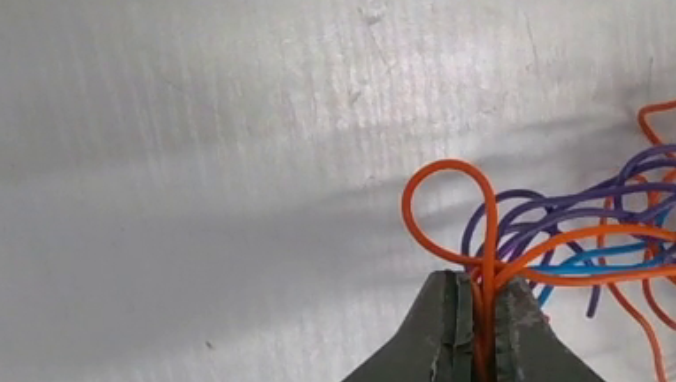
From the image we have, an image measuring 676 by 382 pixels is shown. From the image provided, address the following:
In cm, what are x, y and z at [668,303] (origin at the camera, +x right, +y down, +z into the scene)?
(9.6, 3.3, 21.3)

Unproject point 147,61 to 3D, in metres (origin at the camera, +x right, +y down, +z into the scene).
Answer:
(-0.041, -0.028, 0.178)

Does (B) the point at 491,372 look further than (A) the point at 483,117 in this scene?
No

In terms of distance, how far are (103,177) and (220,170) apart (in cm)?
2.4

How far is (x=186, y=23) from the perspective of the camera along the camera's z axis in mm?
178

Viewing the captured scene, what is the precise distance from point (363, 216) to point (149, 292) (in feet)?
0.169

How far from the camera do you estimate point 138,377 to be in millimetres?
189

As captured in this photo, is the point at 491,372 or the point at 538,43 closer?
the point at 491,372

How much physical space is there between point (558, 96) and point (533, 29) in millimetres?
19

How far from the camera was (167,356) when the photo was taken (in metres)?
0.189

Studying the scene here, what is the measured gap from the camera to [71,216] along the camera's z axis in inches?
7.10

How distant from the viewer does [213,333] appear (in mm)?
190

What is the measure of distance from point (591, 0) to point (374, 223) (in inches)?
3.21

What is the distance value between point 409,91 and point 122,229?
72 millimetres

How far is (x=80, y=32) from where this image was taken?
0.574ft

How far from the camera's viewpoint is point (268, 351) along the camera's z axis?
0.634ft

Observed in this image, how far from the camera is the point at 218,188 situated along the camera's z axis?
18.5 centimetres

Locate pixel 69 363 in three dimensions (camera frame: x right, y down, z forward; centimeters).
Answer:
(-5.9, 3.9, 18.5)

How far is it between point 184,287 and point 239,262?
0.044 feet

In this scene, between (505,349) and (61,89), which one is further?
(61,89)

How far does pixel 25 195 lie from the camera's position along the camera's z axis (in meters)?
0.178
